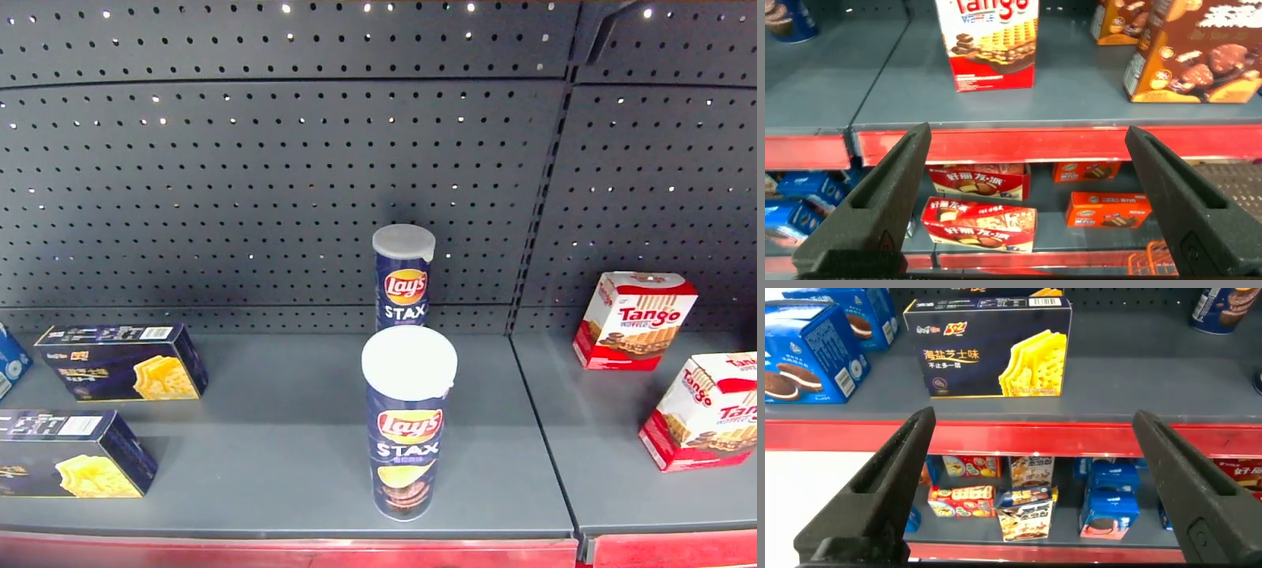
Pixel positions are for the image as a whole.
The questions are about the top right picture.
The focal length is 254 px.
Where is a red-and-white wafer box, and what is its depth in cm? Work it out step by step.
Location: (994, 43)
Opposite edges: (945, 46), (1036, 46)
Apparent size = 1036 - 945 = 91 px
Real size ~ 9.8 cm
Depth = focal length * real size / apparent size = 254 * 9.8 / 91 = 27.4 cm
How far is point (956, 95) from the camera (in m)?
0.306
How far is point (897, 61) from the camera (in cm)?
35.8
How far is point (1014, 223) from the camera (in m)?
0.502
